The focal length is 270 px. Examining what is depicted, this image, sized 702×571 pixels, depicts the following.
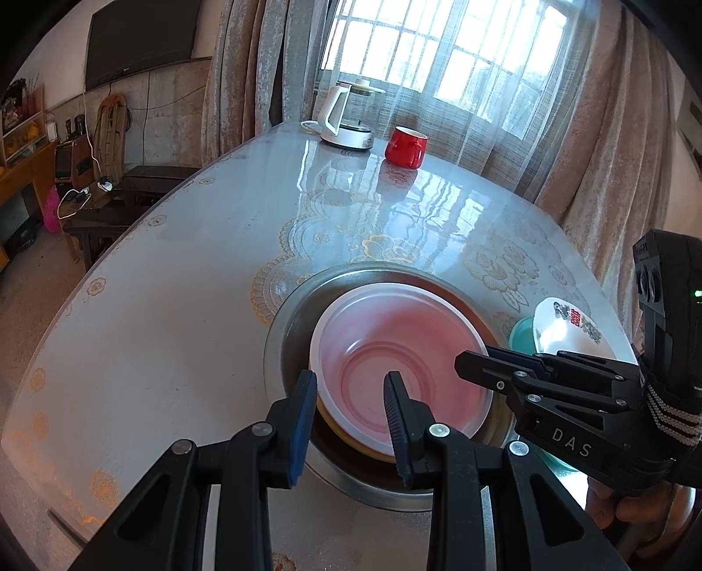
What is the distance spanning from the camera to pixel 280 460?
0.223 ft

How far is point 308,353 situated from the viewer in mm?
160

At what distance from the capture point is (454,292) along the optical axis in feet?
0.70

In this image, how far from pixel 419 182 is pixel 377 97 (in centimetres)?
61.9

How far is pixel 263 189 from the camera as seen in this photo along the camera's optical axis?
0.36m

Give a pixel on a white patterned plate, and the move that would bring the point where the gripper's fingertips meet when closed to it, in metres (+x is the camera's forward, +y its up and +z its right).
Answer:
(566, 324), offset (0.125, 0.012, 0.271)

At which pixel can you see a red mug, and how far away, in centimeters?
(406,146), 51.4 centimeters

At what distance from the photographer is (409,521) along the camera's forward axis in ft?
0.45

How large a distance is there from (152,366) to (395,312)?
193 millimetres

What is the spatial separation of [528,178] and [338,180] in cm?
100.2

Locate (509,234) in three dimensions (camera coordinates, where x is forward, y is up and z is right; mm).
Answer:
(479, 151, 335)

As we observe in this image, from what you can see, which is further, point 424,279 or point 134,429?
point 424,279

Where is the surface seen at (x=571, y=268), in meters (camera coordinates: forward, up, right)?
(0.491, 0.095, 0.544)

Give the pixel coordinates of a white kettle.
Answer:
[347, 119]

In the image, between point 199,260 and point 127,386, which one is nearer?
point 127,386

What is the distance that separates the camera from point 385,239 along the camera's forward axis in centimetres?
33.8

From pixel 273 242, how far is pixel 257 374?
6.17 inches

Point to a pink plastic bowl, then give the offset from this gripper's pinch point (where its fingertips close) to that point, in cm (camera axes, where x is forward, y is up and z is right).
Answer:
(395,364), offset (7.2, -0.9, 3.6)

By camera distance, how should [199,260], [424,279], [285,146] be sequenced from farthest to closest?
[285,146]
[199,260]
[424,279]

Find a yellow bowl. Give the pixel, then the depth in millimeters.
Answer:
(348, 438), 122 millimeters

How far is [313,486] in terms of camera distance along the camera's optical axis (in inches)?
5.66

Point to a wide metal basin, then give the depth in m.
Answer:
[287, 324], 0.157 m

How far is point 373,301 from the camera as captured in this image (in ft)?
0.60
